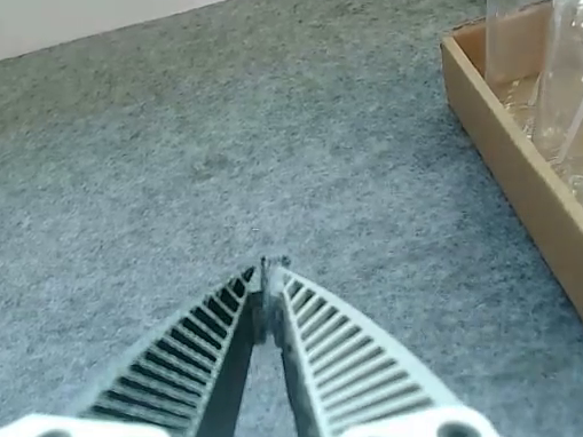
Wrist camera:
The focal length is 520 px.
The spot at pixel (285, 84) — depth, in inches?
Its depth is about 13.0in.
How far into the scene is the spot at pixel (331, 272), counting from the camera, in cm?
Roughly 23.1cm.
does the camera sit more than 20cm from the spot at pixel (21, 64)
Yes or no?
yes
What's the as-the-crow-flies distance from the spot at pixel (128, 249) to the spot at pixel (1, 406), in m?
Approximately 0.089m.
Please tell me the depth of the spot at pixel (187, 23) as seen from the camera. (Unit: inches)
It's 16.4in away.
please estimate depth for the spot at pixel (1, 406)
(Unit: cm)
The spot at pixel (1, 406) sits about 23.0cm away.
